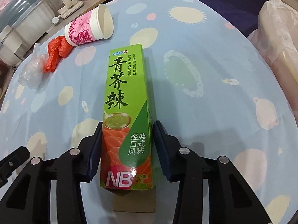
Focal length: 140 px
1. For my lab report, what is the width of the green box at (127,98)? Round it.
4 centimetres
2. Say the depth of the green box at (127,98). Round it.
12 centimetres
